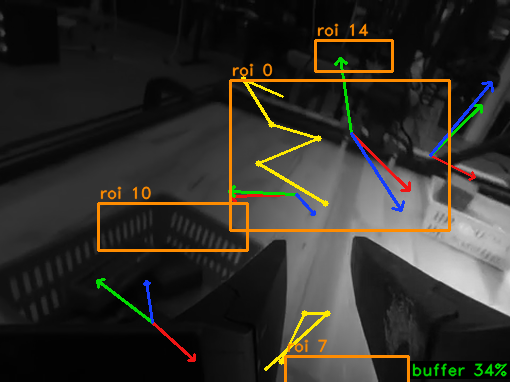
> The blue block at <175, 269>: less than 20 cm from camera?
Nope
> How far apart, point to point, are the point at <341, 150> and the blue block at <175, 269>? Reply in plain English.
Estimated: 52.0 cm.
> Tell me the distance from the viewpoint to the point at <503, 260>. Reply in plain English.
Roughly 43.6 cm.
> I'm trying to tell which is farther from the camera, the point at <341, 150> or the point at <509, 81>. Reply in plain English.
Probably the point at <509, 81>.
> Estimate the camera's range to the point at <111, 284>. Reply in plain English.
Estimated at 25.2 cm.
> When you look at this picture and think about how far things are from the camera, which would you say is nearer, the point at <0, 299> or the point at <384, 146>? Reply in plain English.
The point at <0, 299> sits closer.
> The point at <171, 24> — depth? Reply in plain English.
Depth: 461.3 cm.
